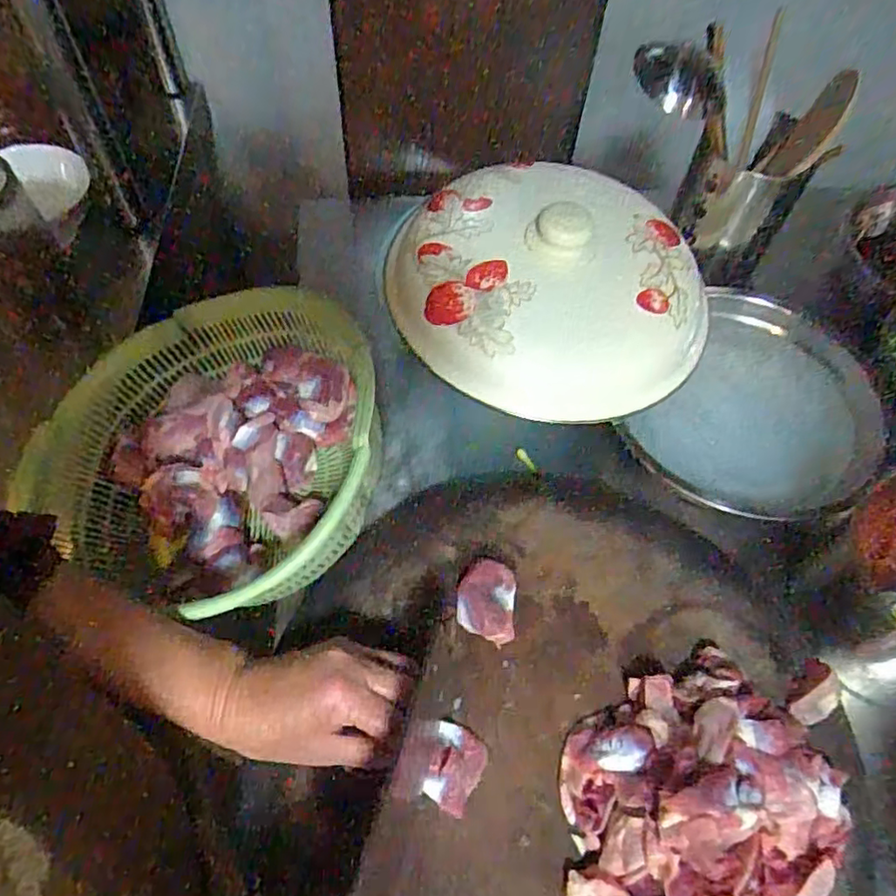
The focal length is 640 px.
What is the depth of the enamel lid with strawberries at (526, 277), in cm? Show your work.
Endpoints: (384, 291), (706, 291)
True size ≈ 26.3 cm
Apparent size = 706 - 384 = 322 px
Distance = focal length · true size / apparent size = 640 · 26.3 / 322 = 52.3 cm
